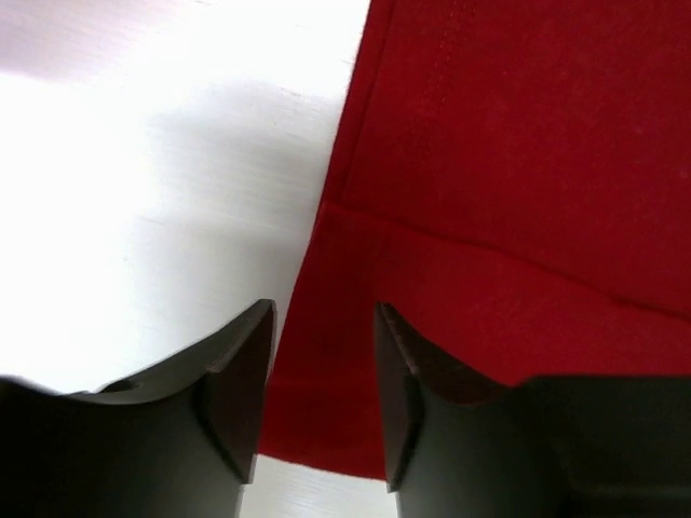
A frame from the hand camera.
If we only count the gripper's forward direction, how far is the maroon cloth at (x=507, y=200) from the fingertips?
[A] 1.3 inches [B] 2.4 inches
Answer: [A]
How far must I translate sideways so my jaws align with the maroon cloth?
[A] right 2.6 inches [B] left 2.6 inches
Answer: [A]
